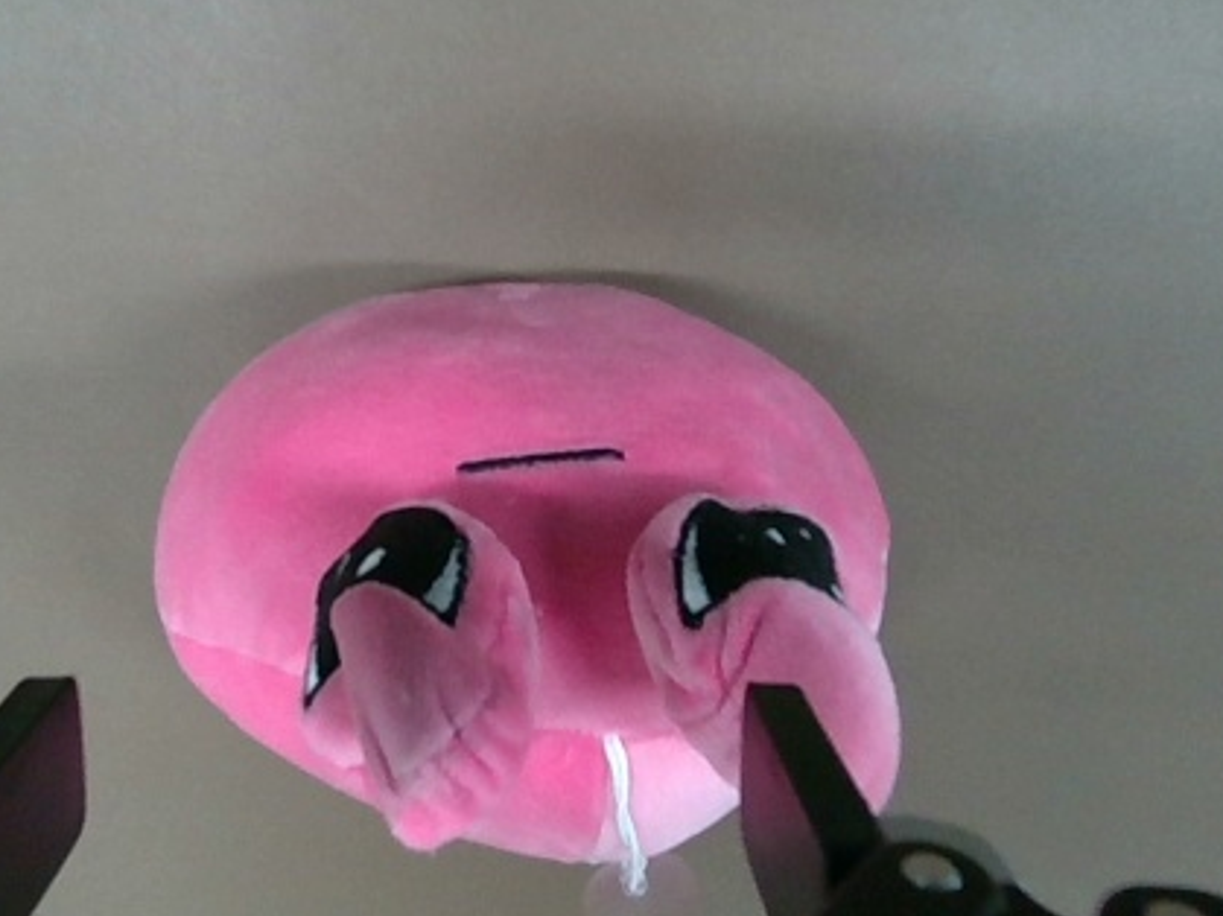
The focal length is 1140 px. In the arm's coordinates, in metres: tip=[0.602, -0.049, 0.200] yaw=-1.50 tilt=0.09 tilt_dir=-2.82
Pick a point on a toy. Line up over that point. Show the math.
Toy: at (494, 541)
Where the gripper would land: (413, 711)
Error right in the picture ≈ 0.014 m
Error up in the picture ≈ 0.016 m
Picture right, in the arm's axes = (cos(yaw), sin(yaw)) = (cos(-1.50), sin(-1.50)) = (0.071, -0.997)
Picture up, in the arm's axes = (-sin(yaw), cos(yaw)) = (0.997, 0.071)
Move = error right · picture right + error up · picture up = 0.014 · (0.071, -0.997) + 0.016 · (0.997, 0.071) = (0.017, -0.013) m
Target = tip + move = (0.602, -0.049) + (0.017, -0.013) = (0.619, -0.062) m
Length of the move = √(0.017² + (-0.013)²) = 0.021 m
Lined up already (within 0.02 m)? 0.021 ≥ 0.02, so no
